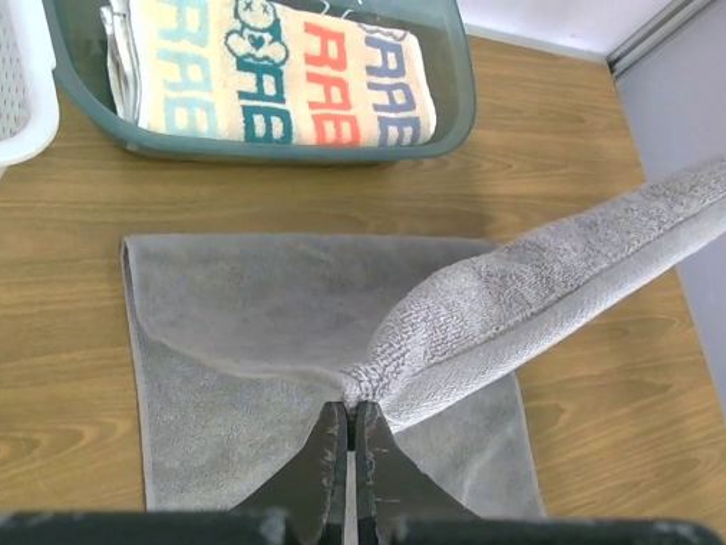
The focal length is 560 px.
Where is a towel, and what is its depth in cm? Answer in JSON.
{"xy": [237, 70], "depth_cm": 43.8}
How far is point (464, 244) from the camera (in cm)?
56.8
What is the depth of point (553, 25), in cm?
72.0
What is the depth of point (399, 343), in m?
0.155
